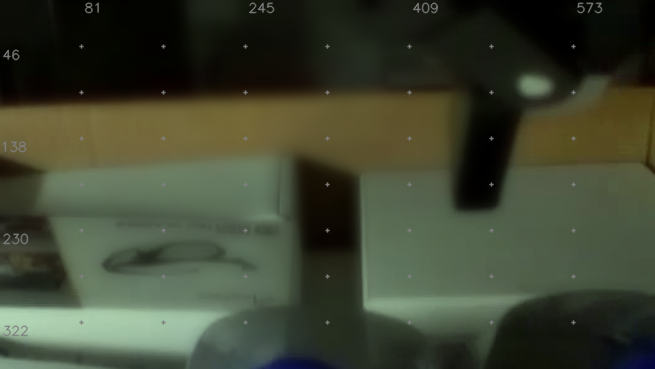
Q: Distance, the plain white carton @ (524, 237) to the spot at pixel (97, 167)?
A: ~22.2 centimeters
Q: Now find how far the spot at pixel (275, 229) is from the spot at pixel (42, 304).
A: ~10.3 centimeters
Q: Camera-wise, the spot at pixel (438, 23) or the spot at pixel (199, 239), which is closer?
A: the spot at pixel (438, 23)
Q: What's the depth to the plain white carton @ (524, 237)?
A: ~38.0 centimeters
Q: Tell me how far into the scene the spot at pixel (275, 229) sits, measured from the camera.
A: ~39.6 centimeters
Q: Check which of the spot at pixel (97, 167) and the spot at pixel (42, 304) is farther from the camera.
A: the spot at pixel (97, 167)
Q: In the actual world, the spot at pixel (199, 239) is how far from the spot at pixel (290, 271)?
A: ~4.6 centimeters
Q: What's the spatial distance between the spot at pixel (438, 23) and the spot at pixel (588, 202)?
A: ~33.5 centimeters
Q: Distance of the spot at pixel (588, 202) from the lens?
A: ~41.4 centimeters
